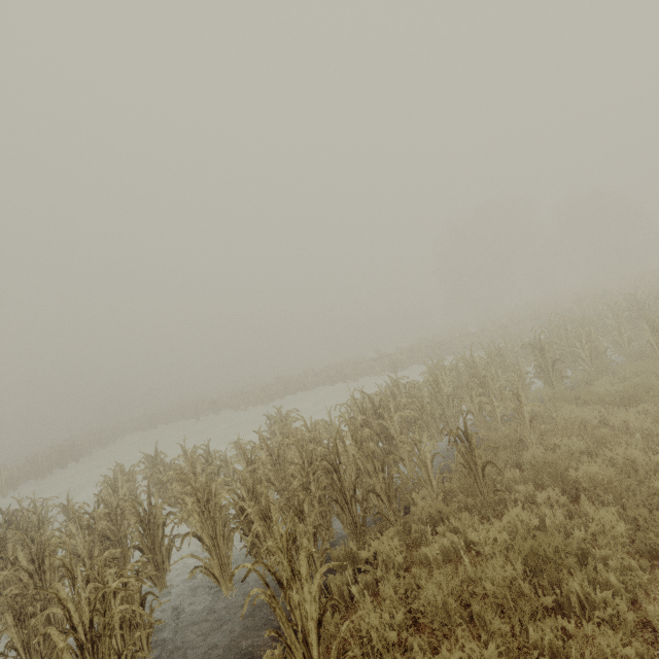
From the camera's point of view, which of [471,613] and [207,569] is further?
[207,569]

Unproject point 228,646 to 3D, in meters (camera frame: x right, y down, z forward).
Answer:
(-1.33, 4.14, 4.31)

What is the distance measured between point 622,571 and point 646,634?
1.05m

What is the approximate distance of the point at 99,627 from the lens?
421cm

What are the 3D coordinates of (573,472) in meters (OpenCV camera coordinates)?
(3.56, 2.09, 4.82)

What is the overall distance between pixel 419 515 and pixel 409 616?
5.95 ft

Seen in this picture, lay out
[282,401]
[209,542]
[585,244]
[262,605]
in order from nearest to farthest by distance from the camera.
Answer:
[262,605] < [209,542] < [282,401] < [585,244]

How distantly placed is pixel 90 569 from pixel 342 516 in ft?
12.3

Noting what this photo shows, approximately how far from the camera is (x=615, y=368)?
9.45m

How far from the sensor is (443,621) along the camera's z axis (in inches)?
141

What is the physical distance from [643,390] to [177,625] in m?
9.47

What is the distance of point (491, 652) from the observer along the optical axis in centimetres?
271

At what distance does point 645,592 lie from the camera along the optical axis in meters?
3.37

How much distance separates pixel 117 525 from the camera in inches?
279

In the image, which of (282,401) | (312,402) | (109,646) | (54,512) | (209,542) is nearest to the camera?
(109,646)

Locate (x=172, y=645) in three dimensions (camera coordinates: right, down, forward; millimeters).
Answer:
(-2212, 4445, 4641)

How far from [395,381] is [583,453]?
4852mm

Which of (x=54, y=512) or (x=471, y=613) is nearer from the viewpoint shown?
(x=471, y=613)

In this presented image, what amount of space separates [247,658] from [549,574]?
3684mm

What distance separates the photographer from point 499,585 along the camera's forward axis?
3.29 metres

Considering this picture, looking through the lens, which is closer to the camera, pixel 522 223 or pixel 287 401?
pixel 287 401

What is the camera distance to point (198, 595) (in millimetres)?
5574
